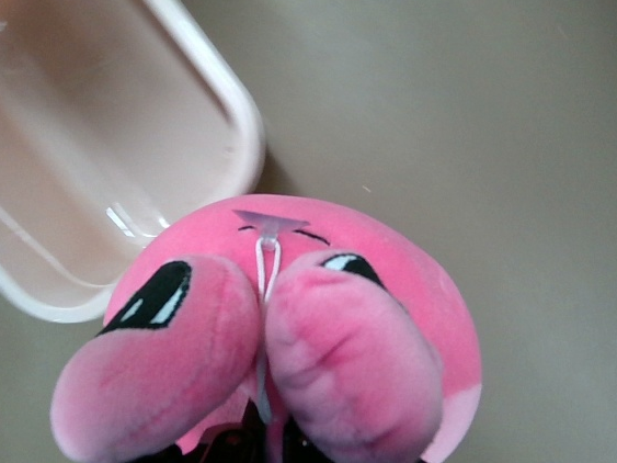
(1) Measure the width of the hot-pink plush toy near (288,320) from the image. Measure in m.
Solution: It measures about 0.079 m.
